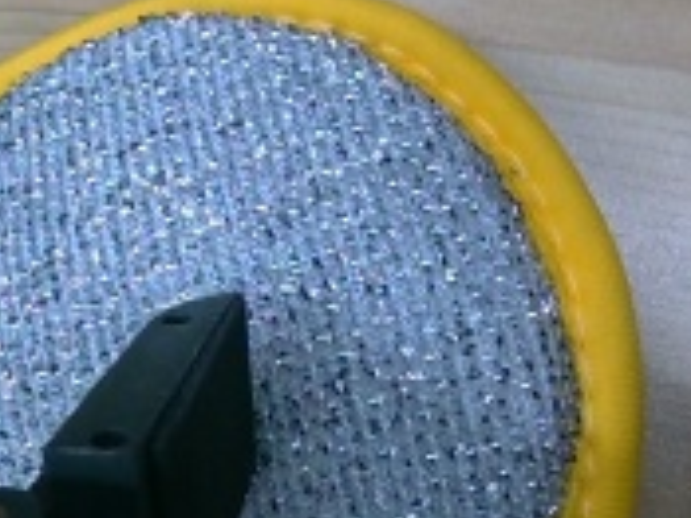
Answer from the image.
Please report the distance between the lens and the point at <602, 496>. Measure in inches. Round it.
4 inches
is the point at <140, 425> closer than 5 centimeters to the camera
No
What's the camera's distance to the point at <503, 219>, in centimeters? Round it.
10 centimeters
